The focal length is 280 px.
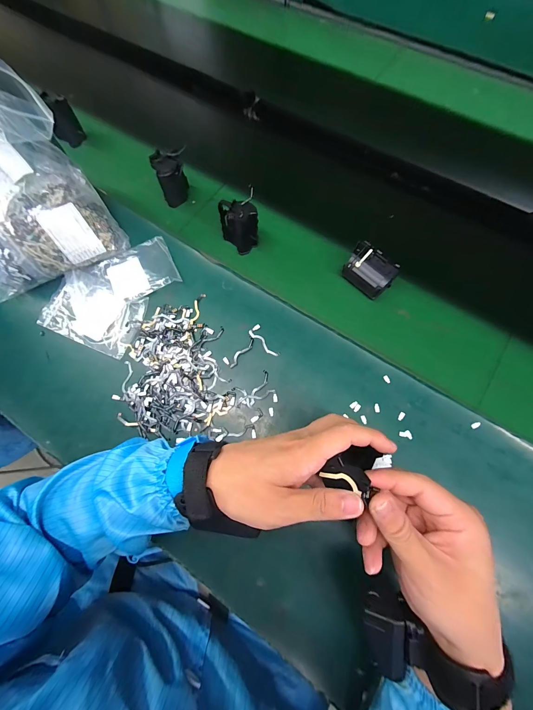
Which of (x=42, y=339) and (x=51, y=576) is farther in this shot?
(x=42, y=339)

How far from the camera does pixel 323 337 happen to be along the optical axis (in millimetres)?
380

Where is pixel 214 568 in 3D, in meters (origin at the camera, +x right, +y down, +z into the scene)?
(-0.059, 0.244, 0.319)

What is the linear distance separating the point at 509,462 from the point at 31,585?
1.597ft

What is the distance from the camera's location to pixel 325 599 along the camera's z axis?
1.002ft

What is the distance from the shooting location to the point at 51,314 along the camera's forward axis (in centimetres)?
40.5

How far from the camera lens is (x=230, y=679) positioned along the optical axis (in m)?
0.27

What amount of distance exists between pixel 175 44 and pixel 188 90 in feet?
1.56

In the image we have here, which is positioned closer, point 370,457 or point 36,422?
point 370,457

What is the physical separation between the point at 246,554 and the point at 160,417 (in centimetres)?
19.1

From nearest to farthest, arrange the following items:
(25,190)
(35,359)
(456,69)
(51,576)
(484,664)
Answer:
(484,664)
(51,576)
(25,190)
(35,359)
(456,69)

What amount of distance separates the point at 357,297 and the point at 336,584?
14.03 inches

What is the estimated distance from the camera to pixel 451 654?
199 millimetres

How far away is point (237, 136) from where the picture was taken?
61.9 centimetres

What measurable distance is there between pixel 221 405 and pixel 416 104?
718mm

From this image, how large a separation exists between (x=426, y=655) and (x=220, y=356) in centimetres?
33.8

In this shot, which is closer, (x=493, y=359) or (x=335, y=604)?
(x=335, y=604)

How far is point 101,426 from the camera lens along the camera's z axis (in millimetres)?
367

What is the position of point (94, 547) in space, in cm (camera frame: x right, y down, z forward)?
(-16.3, 18.2, 26.4)

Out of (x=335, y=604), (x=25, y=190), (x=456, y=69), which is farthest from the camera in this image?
(x=456, y=69)

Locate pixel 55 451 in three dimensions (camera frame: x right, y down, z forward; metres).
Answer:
(-0.273, 0.124, 0.361)

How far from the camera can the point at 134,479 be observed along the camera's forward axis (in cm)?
25.3

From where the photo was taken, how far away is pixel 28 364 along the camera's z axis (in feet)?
1.29
